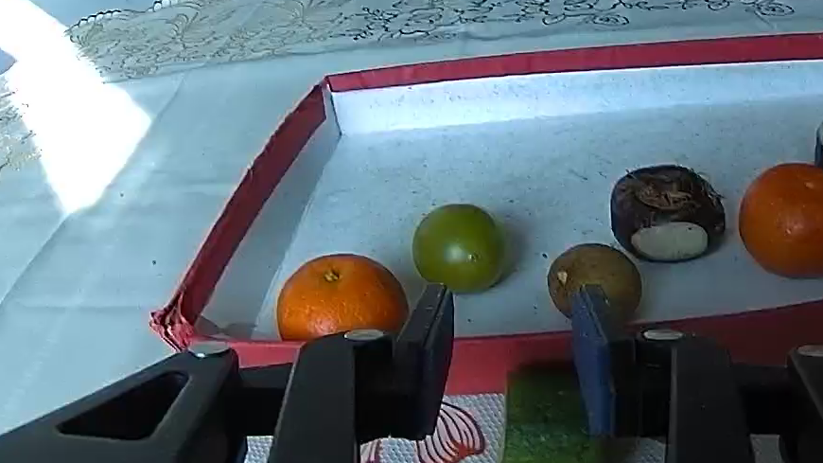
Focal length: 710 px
The camera is separated from the green fruit @ (459, 242) by 239 mm.
The segment joining the little orange fruit @ (800, 225) and the green fruit @ (459, 242) has a length of 117 mm.
The breadth of the green fruit @ (459, 242) is about 32 mm.
Of the little orange fruit @ (800, 225) and the red-rimmed white tray, the shallower in depth is the little orange fruit.
